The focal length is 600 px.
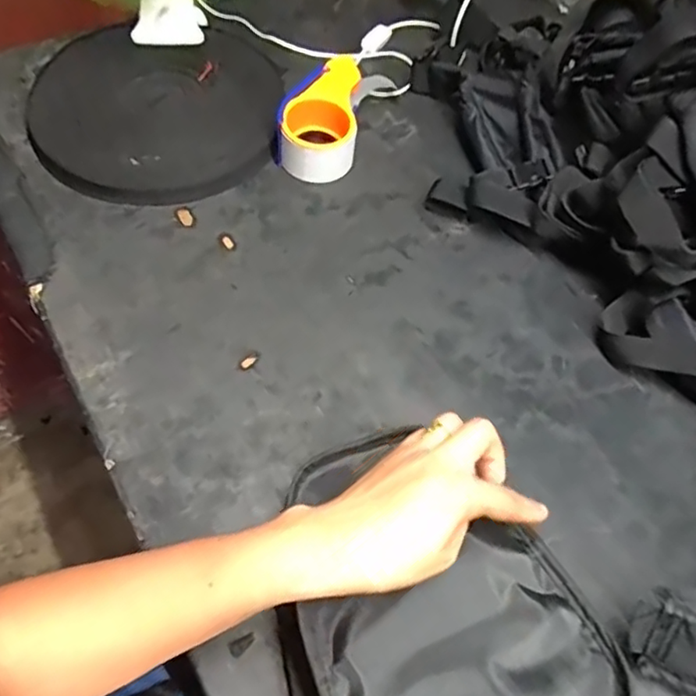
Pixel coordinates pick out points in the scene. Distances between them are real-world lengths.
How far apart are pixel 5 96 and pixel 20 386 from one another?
0.78 m

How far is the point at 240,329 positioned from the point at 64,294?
0.17 m

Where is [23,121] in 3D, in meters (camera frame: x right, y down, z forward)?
(-0.352, -0.246, 0.646)

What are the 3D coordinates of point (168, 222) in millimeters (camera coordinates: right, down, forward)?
(-182, -127, 603)

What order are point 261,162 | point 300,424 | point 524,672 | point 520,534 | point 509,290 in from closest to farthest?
1. point 524,672
2. point 520,534
3. point 300,424
4. point 509,290
5. point 261,162

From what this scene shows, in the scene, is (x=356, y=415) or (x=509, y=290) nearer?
(x=356, y=415)

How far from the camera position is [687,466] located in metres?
0.49

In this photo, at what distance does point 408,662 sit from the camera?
0.34 m

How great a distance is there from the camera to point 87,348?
0.51m

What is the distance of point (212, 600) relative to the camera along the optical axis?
0.30 metres

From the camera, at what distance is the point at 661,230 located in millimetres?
488

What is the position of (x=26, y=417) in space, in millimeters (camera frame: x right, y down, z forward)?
(-748, 161, 1387)

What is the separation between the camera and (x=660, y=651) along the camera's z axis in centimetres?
38.2

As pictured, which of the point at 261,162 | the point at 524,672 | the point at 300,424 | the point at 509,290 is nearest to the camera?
the point at 524,672

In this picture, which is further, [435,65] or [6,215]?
[435,65]

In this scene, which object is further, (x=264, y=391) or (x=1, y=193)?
(x=1, y=193)

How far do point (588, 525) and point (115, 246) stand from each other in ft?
1.60

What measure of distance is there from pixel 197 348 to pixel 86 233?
0.18 m

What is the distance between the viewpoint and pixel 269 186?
2.103ft

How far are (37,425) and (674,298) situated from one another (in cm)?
138.1

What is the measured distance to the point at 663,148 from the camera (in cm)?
50.2

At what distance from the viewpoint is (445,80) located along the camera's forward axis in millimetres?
711

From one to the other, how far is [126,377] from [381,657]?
0.986ft
